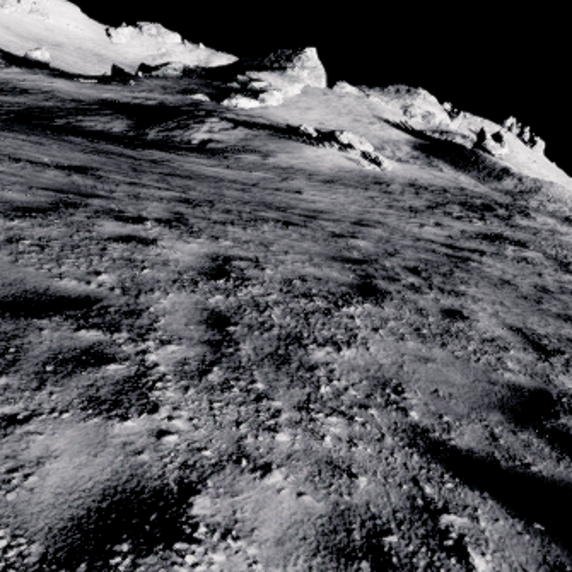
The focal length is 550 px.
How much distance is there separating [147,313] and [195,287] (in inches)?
37.9

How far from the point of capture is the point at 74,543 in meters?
2.00

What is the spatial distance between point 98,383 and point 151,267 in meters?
2.31

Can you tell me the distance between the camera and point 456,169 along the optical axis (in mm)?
58885

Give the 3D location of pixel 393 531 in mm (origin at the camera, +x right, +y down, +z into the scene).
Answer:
(474, 1092, 2702)

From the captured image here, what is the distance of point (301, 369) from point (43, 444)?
2.04 meters

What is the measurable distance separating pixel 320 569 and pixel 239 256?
463 cm

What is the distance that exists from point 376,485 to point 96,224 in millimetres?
4297

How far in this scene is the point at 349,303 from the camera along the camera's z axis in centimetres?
623

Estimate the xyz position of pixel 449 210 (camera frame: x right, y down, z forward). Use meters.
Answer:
(7.44, -3.59, 25.52)

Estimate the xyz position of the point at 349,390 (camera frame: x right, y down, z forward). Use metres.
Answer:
(0.43, 0.70, 4.02)

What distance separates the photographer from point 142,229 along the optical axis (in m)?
6.42

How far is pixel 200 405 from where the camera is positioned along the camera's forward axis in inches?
124

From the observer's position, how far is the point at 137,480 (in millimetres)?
2410

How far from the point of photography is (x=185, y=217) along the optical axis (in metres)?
7.94

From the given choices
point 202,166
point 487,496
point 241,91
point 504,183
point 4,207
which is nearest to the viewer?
point 487,496

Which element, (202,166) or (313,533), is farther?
(202,166)

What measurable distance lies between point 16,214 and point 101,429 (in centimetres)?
360

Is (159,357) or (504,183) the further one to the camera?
(504,183)

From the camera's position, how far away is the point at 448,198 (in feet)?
97.2

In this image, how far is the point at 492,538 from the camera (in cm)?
292

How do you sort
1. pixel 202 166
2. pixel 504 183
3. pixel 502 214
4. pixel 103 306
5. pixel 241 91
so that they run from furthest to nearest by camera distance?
pixel 241 91, pixel 504 183, pixel 502 214, pixel 202 166, pixel 103 306

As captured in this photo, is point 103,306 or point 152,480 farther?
point 103,306
